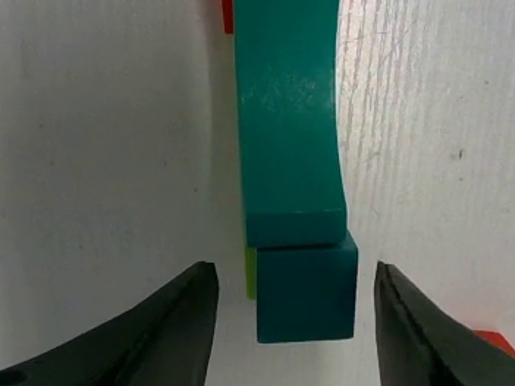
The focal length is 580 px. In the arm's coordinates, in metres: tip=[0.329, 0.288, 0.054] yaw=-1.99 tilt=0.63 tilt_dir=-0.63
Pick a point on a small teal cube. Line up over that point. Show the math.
Small teal cube: at (307, 286)
Spot straight below the gripper: (294, 278)
Error right in the image ≈ 0.003 m
Error up in the image ≈ 0.001 m
Image right, in the arm's axes = (cos(yaw), sin(yaw)) = (cos(-1.99), sin(-1.99)) = (-0.407, -0.913)
Image up, in the arm's axes = (-sin(yaw), cos(yaw)) = (0.913, -0.407)
Move = error right × image right + error up × image up = 0.003 × (-0.407, -0.913) + 0.001 × (0.913, -0.407) = (0.000, -0.003) m
New position = tip + move = (0.329, 0.288) + (0.000, -0.003) = (0.329, 0.285) m
Distance to move = √(0.000² + (-0.003)²) = 0.003 m
Lined up before moving (within 0.02 m)? 0.003 < 0.02, so yes
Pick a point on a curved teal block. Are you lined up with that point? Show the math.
Curved teal block: at (289, 74)
Spot straight below the gripper: (294, 278)
Error right in the image ≈ -0.001 m
Error up in the image ≈ 0.052 m
Image right, in the arm's axes = (cos(yaw), sin(yaw)) = (cos(-1.99), sin(-1.99)) = (-0.407, -0.913)
Image up, in the arm's axes = (-sin(yaw), cos(yaw)) = (0.913, -0.407)
Move = error right × image right + error up × image up = -0.001 × (-0.407, -0.913) + 0.052 × (0.913, -0.407) = (0.048, -0.020) m
New position = tip + move = (0.329, 0.288) + (0.048, -0.020) = (0.377, 0.268) m
Distance to move = √(0.048² + (-0.020)²) = 0.052 m
Lined up (within 0.02 m)? 0.052 ≥ 0.02, so no
